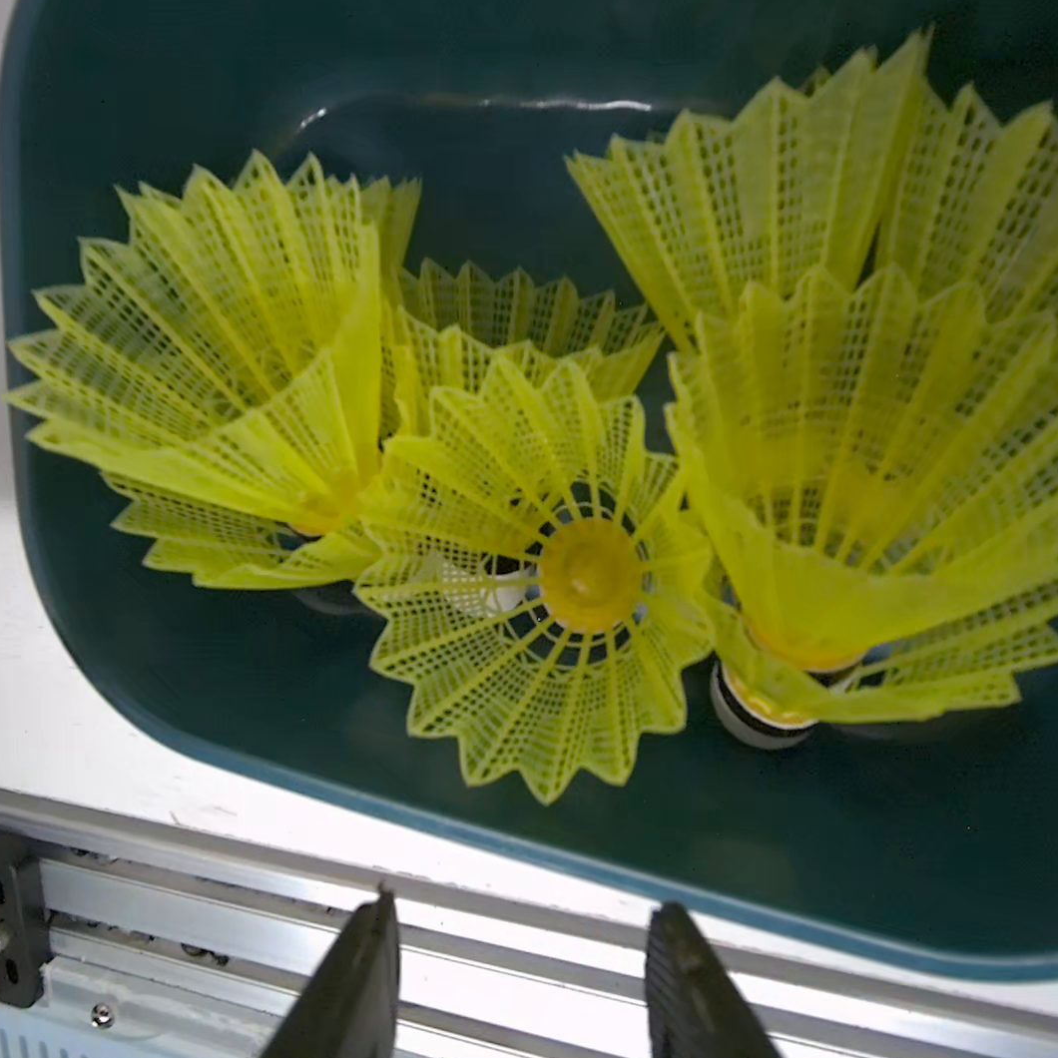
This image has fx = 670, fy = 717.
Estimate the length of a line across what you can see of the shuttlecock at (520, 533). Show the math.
True size: about 7.2 cm
Opposite edges: (482, 384), (580, 770)
Size in pixels = sqrt((580 - 482)^2 + (770 - 384)^2) = 398 px
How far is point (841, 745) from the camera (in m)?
0.167
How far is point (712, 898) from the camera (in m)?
0.125
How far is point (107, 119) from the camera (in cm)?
14.2
